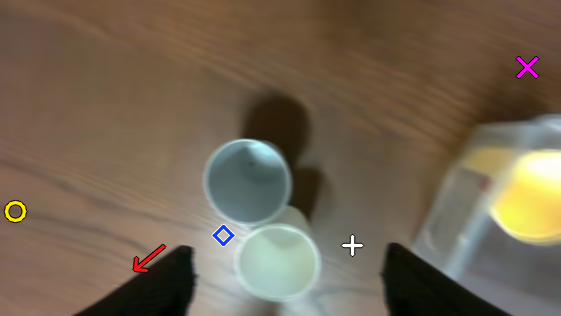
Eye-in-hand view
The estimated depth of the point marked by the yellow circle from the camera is 14.6 inches.
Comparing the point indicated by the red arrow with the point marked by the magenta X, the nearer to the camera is the point marked by the magenta X.
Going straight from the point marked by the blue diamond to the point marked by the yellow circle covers 11.0 inches.
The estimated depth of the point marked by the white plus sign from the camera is 13.5 inches.
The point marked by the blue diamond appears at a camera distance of 13.9 inches.
